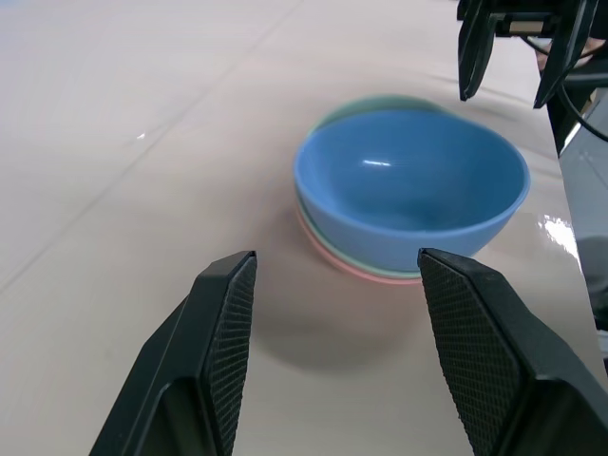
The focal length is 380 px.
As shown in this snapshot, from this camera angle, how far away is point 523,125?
41.4 cm

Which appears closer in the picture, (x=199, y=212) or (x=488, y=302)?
(x=488, y=302)

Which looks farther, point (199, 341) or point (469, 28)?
point (469, 28)

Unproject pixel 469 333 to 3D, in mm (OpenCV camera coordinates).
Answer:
(32, 20, 72)

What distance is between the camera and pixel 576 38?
0.193 m

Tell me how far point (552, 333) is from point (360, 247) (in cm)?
15.3

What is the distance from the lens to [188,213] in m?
0.302

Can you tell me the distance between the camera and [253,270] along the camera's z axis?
0.100 metres

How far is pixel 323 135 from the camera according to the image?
269 millimetres

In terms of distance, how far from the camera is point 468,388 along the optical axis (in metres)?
0.073

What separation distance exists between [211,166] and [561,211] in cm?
31.5

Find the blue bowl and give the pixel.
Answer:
(410,185)

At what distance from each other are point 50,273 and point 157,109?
21.7 cm

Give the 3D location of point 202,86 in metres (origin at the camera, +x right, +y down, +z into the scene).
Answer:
(-0.119, -0.169, 0.441)

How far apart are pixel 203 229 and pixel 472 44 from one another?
0.224 m

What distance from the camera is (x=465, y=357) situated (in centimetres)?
7.4

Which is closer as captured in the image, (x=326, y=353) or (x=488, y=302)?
(x=488, y=302)

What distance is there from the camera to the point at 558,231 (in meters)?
0.311
